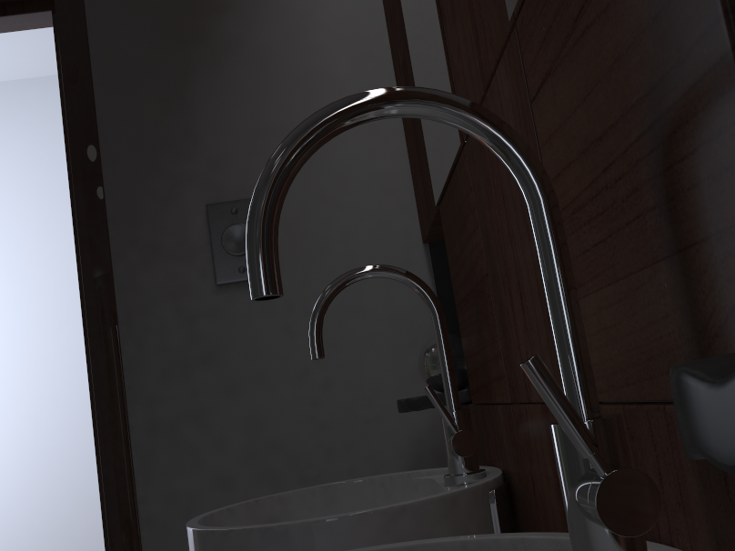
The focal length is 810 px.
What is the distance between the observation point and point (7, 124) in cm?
327

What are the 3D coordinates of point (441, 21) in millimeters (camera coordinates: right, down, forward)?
(93, -318, 1006)

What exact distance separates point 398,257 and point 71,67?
2.50ft

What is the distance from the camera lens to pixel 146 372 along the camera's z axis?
1555 millimetres

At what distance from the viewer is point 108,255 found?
1588mm

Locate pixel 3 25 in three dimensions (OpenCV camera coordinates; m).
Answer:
(-0.79, -0.54, 1.78)

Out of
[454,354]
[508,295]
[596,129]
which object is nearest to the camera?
[596,129]

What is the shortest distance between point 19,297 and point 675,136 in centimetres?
315

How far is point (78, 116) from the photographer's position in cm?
163

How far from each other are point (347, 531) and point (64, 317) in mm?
2564

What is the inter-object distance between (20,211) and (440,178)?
2.50 metres

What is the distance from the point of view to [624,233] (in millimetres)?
487

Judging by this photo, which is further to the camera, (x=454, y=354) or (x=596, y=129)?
(x=454, y=354)

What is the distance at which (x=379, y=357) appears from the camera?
1564 mm

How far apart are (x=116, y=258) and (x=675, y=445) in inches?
52.0

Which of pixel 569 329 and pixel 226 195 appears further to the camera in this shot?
pixel 226 195

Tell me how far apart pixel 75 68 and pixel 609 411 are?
1417 mm

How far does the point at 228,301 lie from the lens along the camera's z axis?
5.18 feet

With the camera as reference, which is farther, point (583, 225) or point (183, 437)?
point (183, 437)

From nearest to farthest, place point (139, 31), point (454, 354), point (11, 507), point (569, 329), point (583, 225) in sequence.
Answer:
point (569, 329) → point (583, 225) → point (454, 354) → point (139, 31) → point (11, 507)

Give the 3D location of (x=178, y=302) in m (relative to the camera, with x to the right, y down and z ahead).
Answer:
(-0.36, 0.05, 1.58)

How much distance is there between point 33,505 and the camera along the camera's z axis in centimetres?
304

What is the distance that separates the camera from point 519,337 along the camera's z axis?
83 cm
